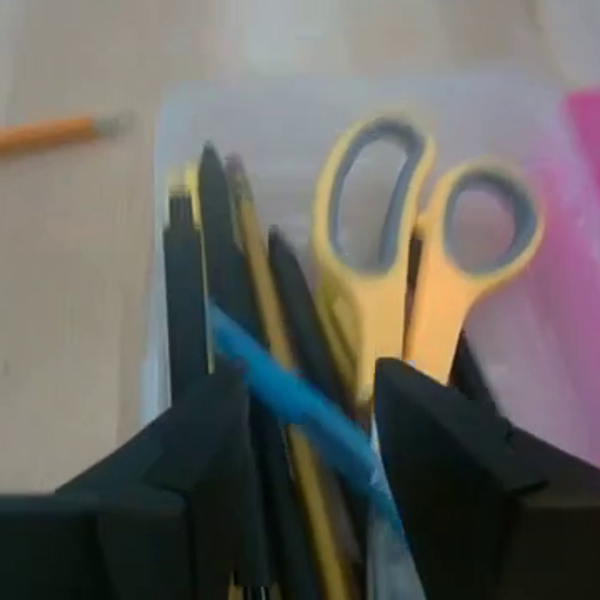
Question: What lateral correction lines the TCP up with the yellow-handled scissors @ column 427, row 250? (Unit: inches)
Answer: My estimate is 1.5 inches to the right.

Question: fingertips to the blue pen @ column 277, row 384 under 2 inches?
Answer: Yes.

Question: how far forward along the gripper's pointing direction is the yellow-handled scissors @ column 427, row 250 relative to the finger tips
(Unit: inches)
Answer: 2.6 inches forward.

